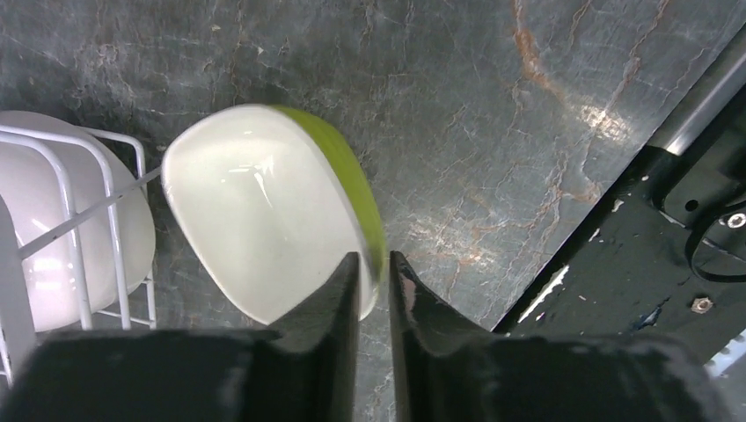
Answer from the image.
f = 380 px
If the gripper's fingertips can travel only 9.5 inches, is the dish rack at 24,334 within reach?
Options: Yes | No

Yes

Would you say my fingertips are to the right of the white bowl at 29,191?
Options: Yes | No

Yes

gripper goes 2 inches forward, fingertips past the white bowl at 29,191?
Options: Yes | No

Yes

The dish rack at 24,334 stays where it is. Does the white bowl at 29,191 need to move up or down in the image to get there?
Options: up | down

down

